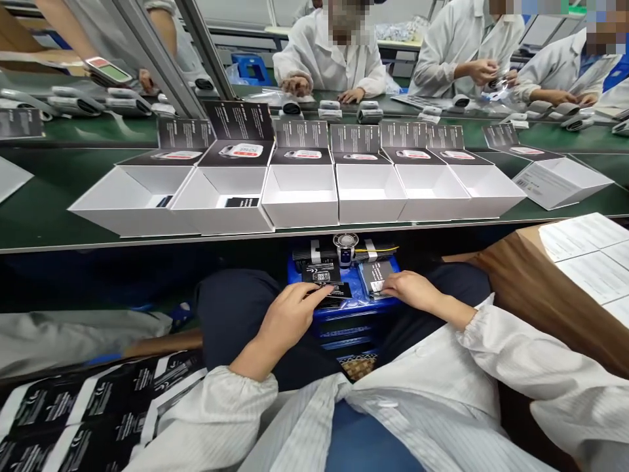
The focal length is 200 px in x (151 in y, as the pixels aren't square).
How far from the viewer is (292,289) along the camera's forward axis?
0.350 metres

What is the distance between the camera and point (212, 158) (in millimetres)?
396

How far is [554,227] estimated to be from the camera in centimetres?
30.5

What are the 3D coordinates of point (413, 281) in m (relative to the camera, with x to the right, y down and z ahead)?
(0.191, 0.115, 0.365)

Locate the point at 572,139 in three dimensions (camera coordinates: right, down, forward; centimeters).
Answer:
(113.3, -57.1, 66.6)

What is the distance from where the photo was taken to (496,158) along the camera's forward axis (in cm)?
102.5

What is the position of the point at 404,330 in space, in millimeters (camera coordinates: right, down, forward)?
(194, 271, 415)

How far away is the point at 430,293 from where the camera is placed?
33.6 cm

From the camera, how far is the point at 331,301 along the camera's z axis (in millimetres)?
469

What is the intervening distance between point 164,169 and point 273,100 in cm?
61.7

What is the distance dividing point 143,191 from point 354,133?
45.1 cm

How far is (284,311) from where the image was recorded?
0.325 meters

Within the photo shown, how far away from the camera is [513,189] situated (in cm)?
32.0

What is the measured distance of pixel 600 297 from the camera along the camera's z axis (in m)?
0.218
